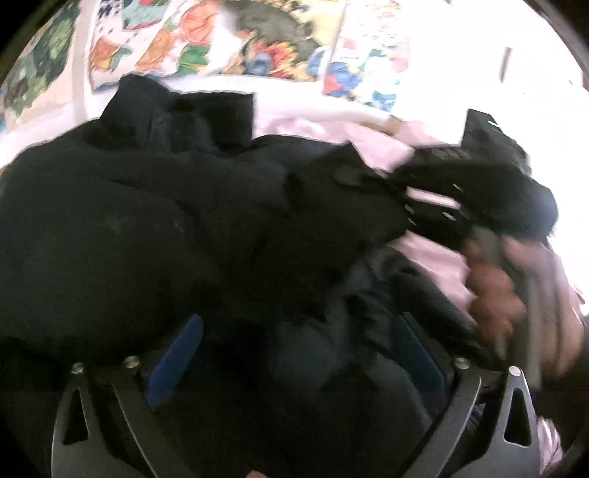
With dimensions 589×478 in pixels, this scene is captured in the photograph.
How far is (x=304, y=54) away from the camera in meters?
0.389

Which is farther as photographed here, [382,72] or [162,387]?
[382,72]

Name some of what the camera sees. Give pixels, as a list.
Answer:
- black jacket (155, 228)

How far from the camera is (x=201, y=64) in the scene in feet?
1.070

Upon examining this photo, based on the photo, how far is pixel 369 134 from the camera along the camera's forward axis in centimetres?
39.7

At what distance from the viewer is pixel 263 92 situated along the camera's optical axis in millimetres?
437

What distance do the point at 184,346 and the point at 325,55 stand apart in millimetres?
624

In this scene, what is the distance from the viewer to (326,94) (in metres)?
0.493

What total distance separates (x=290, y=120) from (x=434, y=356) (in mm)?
464

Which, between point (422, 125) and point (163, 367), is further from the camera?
point (422, 125)

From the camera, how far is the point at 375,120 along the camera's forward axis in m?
0.596

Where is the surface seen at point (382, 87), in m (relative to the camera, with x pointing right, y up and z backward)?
(0.262, 0.483, -0.515)

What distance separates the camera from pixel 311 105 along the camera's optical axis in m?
0.505

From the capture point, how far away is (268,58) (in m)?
0.374

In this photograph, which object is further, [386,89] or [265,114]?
[386,89]

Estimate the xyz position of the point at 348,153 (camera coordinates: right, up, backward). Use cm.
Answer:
(5.0, 8.9, -19.6)

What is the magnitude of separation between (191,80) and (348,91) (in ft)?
1.332

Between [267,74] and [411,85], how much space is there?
485mm
